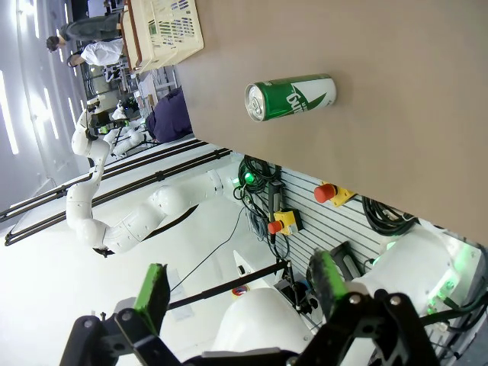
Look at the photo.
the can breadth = 4.9 cm.
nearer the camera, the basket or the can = The can.
